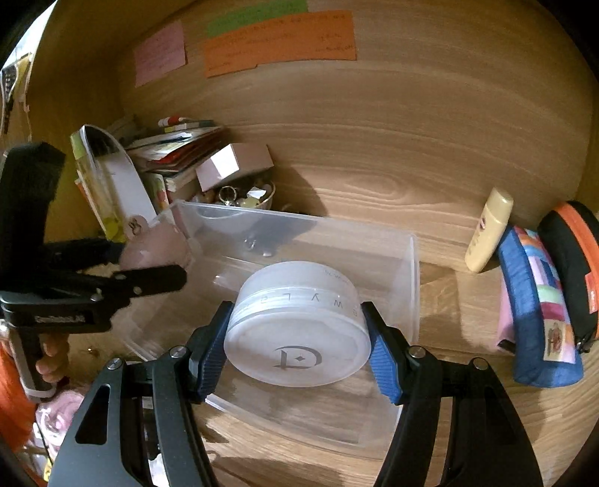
the frosted white jar seen at column 300, row 324 compared to the spot at column 456, row 112, nearer: the frosted white jar seen at column 300, row 324
depth to the cream tube seen at column 489, row 230: 179 mm
camera depth of the spot at column 449, row 380: 59 mm
straight-line distance the frosted white jar seen at column 300, row 324 to the cream tube seen at column 489, row 230: 228 mm
more distant: the spot at column 365, row 194 or the spot at column 174, row 161: the spot at column 365, row 194
closer one (the spot at column 348, row 401, the spot at column 213, row 243): the spot at column 348, row 401
the spot at column 151, row 280 z-depth: 125 mm
